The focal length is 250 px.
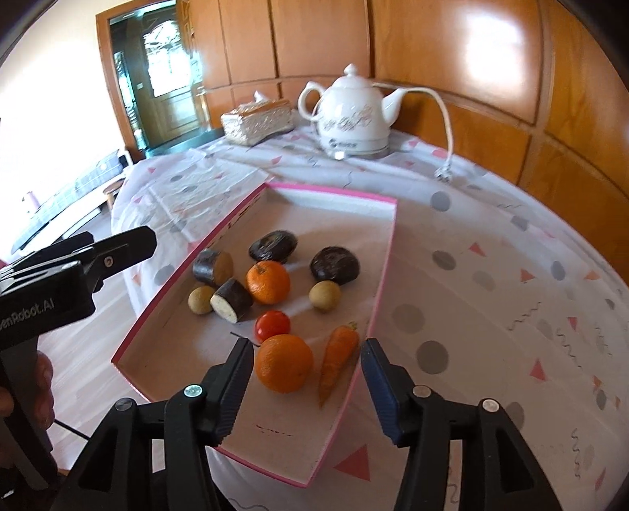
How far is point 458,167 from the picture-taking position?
410mm

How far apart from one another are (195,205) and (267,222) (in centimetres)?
15.7

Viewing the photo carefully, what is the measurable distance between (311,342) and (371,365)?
0.330 ft

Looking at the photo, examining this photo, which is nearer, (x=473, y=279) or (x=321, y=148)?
(x=473, y=279)

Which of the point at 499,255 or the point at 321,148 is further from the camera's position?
the point at 321,148

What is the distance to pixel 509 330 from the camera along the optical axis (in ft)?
0.601

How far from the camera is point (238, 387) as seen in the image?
0.271 ft

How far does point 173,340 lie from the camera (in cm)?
19.1

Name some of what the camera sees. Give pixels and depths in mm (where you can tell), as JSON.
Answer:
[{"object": "carrot", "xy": [337, 354], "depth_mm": 163}, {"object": "pink tray", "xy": [382, 273]}, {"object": "large orange", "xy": [283, 362], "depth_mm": 139}, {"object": "tomato", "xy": [272, 324], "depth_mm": 174}]

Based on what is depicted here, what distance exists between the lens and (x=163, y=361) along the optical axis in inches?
6.87

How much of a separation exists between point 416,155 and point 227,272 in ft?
1.474

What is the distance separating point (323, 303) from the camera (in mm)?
197

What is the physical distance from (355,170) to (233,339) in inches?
12.65

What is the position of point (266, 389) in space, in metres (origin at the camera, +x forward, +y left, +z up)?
(0.160, 0.035, -0.098)

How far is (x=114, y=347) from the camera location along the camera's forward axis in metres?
0.700

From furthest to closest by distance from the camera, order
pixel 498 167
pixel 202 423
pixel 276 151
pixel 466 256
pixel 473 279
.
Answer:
pixel 276 151
pixel 498 167
pixel 466 256
pixel 473 279
pixel 202 423

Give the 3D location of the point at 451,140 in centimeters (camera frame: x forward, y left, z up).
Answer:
(32.7, -22.3, 19.2)

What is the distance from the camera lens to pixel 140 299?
261 mm
